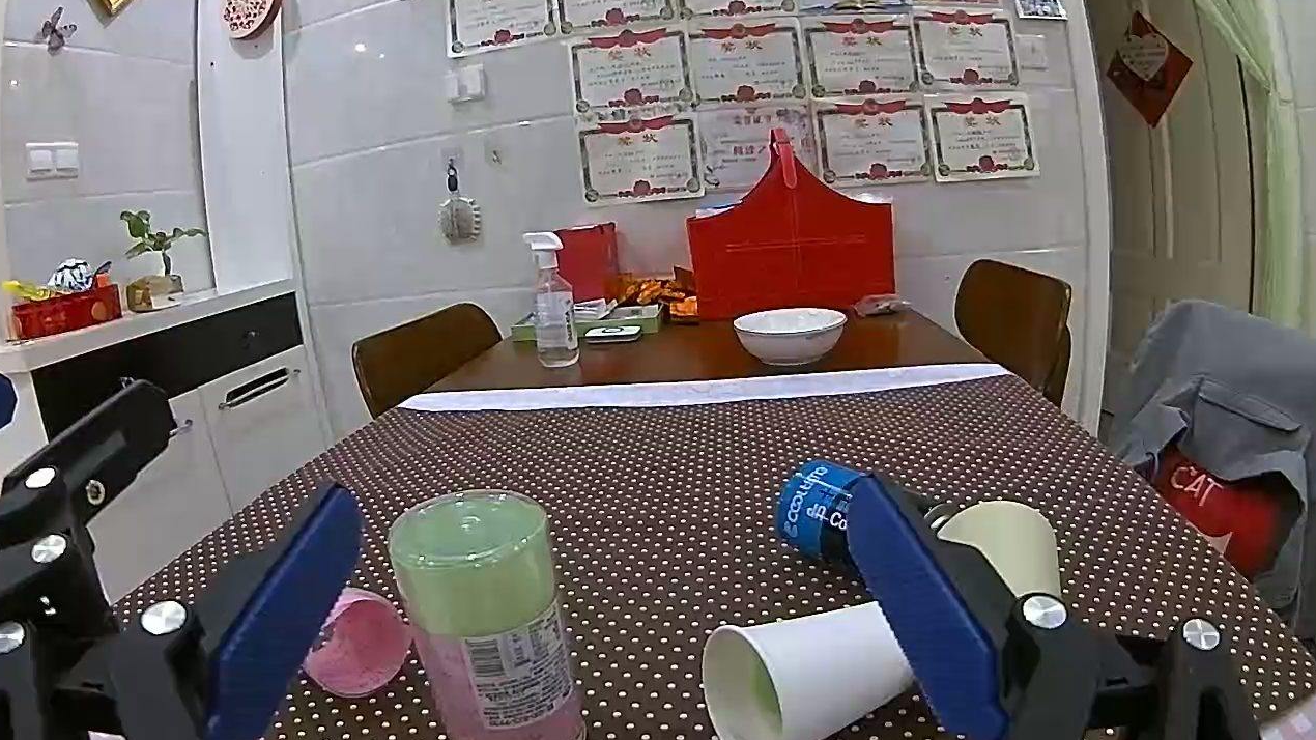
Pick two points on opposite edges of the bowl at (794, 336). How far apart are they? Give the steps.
Actual span ≈ 15.0 cm
Opposite edges: (738, 337), (839, 337)
Span in pixels = 839 − 738 = 101 px
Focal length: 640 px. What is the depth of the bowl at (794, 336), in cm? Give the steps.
Depth = focal length × actual span / span in pixels = 640 × 15.0 / 101 = 95.0 cm
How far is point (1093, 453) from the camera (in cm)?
45.3
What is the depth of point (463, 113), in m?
1.529
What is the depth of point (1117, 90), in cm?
177.8
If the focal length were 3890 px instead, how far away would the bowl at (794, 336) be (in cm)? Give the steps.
Depth = focal length × actual span / span in pixels = 3890 × 15.0 / 101 = 577.7 cm
